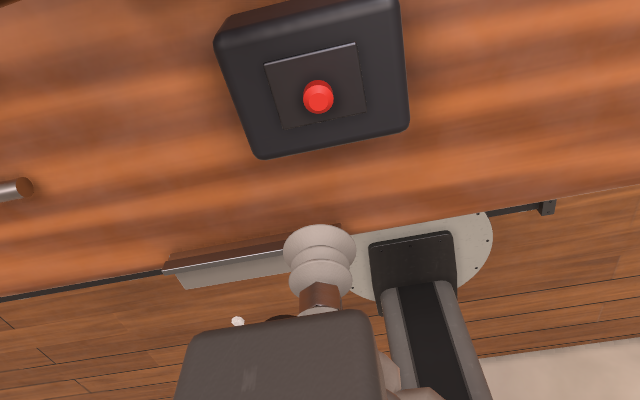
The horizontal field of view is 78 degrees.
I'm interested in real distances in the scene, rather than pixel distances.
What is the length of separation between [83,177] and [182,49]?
13.8 centimetres

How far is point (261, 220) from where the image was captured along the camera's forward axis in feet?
1.118

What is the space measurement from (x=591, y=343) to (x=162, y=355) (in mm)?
1949

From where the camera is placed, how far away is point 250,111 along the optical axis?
0.225m

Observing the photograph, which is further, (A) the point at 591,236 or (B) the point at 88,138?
(A) the point at 591,236

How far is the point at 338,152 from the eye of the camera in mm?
301

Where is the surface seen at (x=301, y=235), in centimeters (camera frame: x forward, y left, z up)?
(12.7, 0.6, -1.1)

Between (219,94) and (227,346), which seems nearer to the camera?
(227,346)

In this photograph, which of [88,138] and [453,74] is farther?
[88,138]

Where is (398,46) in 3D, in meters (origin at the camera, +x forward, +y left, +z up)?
(0.206, -0.041, 0.080)

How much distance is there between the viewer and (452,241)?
3.344 feet

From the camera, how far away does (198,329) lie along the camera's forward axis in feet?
5.489

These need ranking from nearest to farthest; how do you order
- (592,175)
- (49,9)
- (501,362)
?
(49,9)
(592,175)
(501,362)

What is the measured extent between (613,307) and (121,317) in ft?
6.649

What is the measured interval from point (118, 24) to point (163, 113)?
60mm

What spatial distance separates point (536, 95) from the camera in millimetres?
276

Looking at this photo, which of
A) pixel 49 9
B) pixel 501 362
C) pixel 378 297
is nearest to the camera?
pixel 49 9

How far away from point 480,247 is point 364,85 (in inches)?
37.46

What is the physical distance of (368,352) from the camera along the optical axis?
0.059 metres

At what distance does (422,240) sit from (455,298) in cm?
20.4

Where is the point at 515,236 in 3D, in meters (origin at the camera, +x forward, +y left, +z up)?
(1.381, -0.682, -0.127)

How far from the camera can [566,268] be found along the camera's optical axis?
1488mm

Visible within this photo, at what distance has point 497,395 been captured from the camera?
172.0 cm
